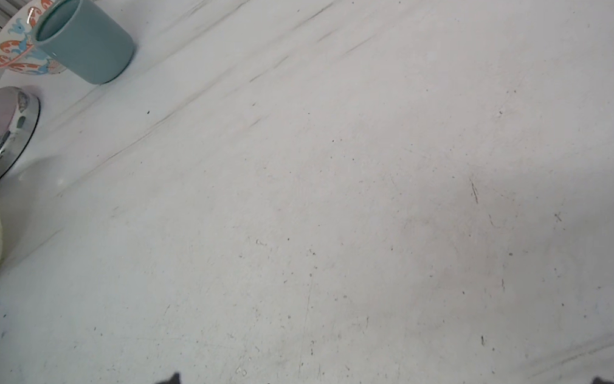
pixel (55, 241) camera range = 46 centimeters
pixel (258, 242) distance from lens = 33 centimeters
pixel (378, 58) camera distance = 34 centimeters
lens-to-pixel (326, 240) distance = 30 centimeters
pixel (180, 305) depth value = 34 centimeters
